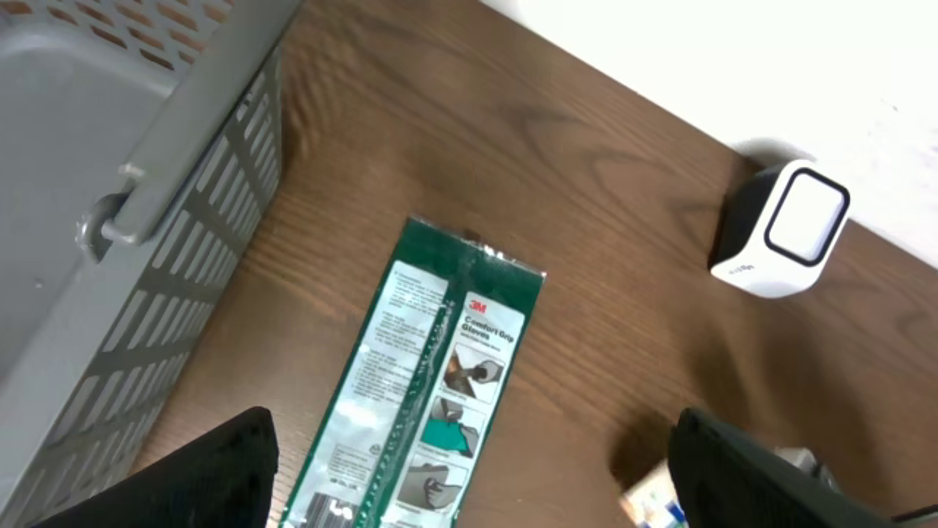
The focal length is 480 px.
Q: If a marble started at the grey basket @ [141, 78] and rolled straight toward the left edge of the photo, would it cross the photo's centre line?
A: no
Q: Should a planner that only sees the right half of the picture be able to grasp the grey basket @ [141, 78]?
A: no
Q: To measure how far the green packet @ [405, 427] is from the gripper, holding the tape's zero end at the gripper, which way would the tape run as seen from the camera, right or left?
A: left
